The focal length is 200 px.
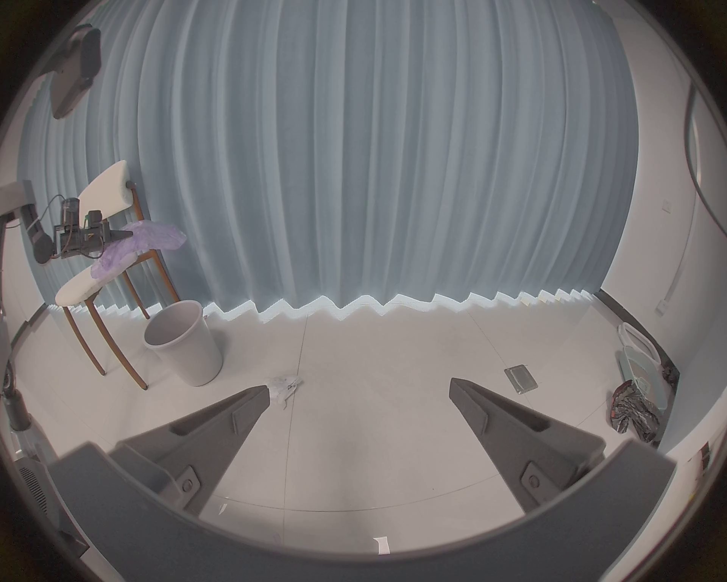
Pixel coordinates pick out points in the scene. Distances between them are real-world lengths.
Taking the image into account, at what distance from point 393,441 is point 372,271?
658 millimetres

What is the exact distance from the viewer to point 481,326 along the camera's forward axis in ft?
2.75

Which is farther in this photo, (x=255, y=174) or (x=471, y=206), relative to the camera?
(x=471, y=206)

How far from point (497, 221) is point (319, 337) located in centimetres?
93.6

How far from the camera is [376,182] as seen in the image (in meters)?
0.67

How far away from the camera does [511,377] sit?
1.980ft

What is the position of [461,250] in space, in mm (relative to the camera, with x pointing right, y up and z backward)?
(441, 190, -823)

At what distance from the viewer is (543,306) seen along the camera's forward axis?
37.91 inches

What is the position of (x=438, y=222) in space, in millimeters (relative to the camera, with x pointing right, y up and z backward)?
(304, 278, -739)

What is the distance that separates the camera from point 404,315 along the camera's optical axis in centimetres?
90.8

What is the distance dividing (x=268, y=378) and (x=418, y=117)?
1.05 metres

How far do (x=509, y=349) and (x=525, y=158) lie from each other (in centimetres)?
82.2

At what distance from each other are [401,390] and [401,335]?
0.834 ft

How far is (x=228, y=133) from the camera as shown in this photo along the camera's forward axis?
1.514ft

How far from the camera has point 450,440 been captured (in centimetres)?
44.8

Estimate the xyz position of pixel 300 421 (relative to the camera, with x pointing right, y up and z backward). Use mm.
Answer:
(-182, -376, -500)

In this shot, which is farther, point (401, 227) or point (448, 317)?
point (448, 317)

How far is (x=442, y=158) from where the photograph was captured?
1.990 feet

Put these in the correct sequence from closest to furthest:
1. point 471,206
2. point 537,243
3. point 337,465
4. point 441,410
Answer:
1. point 337,465
2. point 441,410
3. point 471,206
4. point 537,243

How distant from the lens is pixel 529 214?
2.365 feet

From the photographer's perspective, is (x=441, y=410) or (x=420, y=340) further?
(x=420, y=340)

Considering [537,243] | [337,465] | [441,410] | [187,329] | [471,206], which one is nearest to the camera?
[337,465]

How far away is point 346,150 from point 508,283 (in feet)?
3.36
